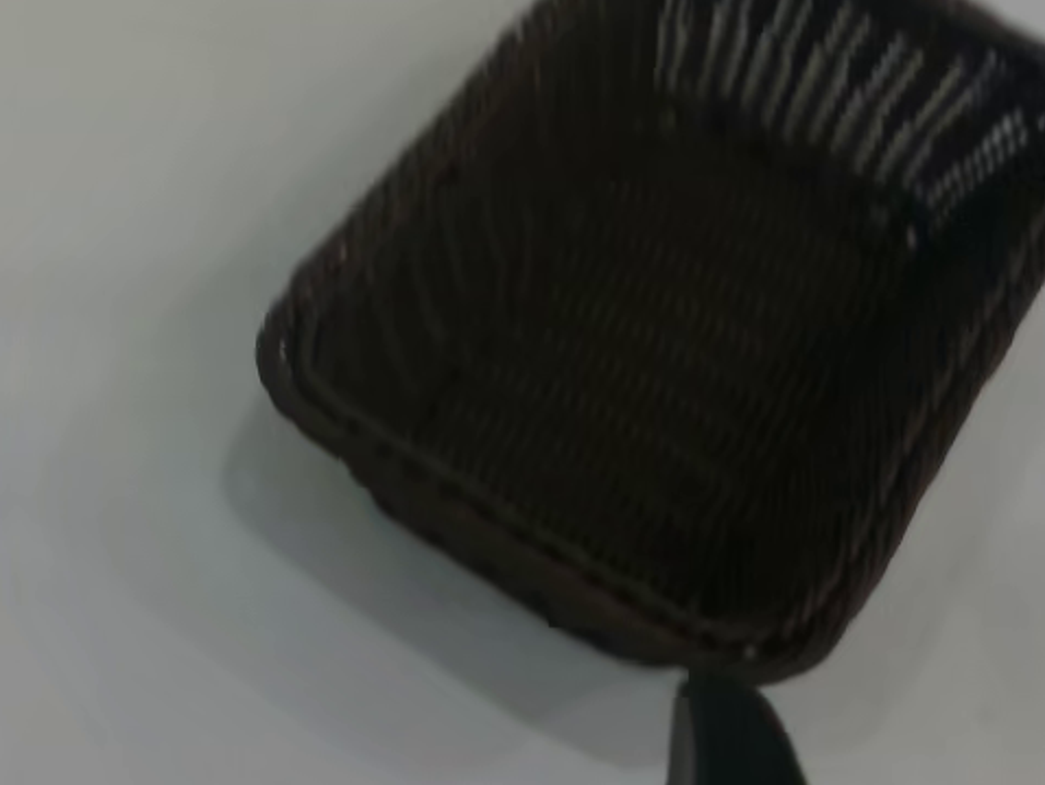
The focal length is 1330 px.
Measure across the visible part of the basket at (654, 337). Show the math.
True size ≈ 19.8 cm
Edges: (433, 123), (959, 428)
Size in the image = sqrt((959 - 433)^2 + (428 - 123)^2) = 608 px
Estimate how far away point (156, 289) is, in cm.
52.6
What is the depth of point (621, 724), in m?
0.471
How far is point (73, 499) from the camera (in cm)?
48.4
